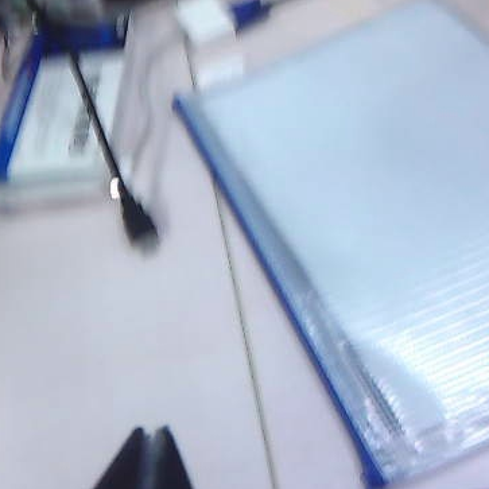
Distance from the jaw tips to the blue-edged booklet @ (58, 116) along the approach axis? No need to be exact.
about 391 mm
distance left right from fingers to the blue-edged booklet @ (58, 116)? No need to be exact.
left 115 mm
